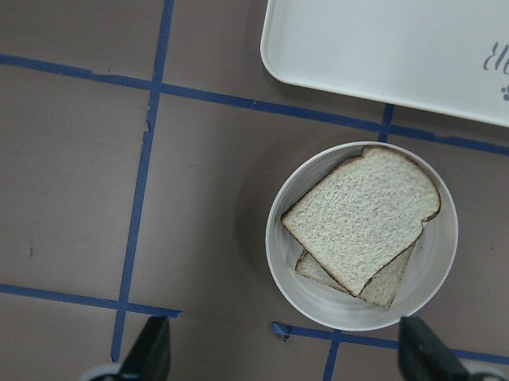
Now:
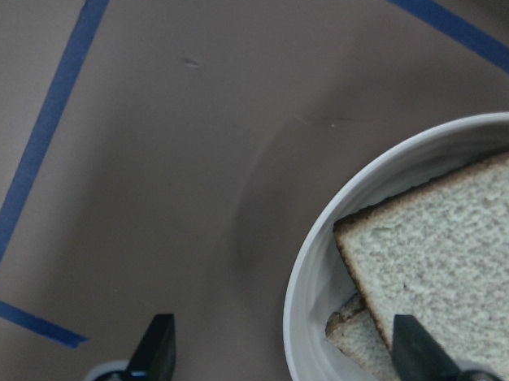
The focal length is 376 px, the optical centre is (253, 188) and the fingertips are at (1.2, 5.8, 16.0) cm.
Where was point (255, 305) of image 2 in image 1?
[257, 268]
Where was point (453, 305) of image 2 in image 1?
[340, 235]
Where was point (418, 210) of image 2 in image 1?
[311, 199]
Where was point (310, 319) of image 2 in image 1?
[286, 267]
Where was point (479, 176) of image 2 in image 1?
[330, 177]
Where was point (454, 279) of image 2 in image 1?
[337, 224]
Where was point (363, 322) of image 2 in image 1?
[309, 258]
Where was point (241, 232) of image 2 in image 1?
[238, 234]
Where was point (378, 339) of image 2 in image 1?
[318, 265]
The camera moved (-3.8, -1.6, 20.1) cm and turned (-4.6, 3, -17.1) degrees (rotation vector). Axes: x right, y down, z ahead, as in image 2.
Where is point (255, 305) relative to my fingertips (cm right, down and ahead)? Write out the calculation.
Same point in image 1: (257, 268)
Lens distortion: small
Corrected for the turn = (257, 268) rotated by (4.6, -3, 17.1) degrees = (219, 232)
Shift in y = 232 − 305 = -73 px
Pixels from centre = 232 − 188 = 44 px
Depth = (focal length × move down − pixels from centre × move ahead) ÷ shift = (376 × (-1.6) − 44 × 20.1) ÷ (-73) = (-601.6 − 884.4) ÷ (-73) = -1486 ÷ (-73) = 20.4 cm
Right of the camera = (x − centre x) × depth ÷ focal length = (255 − 253) × 20.4 ÷ 376 = 0.1 cm
Down from the camera = (y − centre y) × depth ÷ focal length = (305 − 188) × 20.4 ÷ 376 = 6.3 cm
From the fingertips = (right, down, depth) − fingertips = (0.1, 6.3, 20.4) − (1.2, 5.8, 16.0) = (-1.1, 0.5, 4.4) cm
Would closing now pinch that exact spot? no
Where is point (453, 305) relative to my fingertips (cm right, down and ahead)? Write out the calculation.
Same point in image 1: (340, 235)
Lens distortion: small
Corrected for the turn = (340, 235) rotated by (4.6, -3, 17.1) degrees = (306, 225)
Shift in x = 306 − 453 = -147 px
Pixels from centre = 306 − 253 = 53 px
Depth = (focal length × move right − pixels from centre × move ahead) ÷ shift = (376 × (-3.8) − 53 × 20.1) ÷ (-147) = (-1428.8 − 1065.3) ÷ (-147) = -2494.1 ÷ (-147) = 17.0 cm
Right of the camera = (x − centre x) × depth ÷ focal length = (453 − 253) × 17.0 ÷ 376 = 9.0 cm
Down from the camera = (y − centre y) × depth ÷ focal length = (305 − 188) × 17.0 ÷ 376 = 5.3 cm
From the fingertips = (right, down, depth) − fingertips = (9.0, 5.3, 17.0) − (1.2, 5.8, 16.0) = (7.8, -0.5, 1.0) cm
Would closing now pinch that exact spot? no
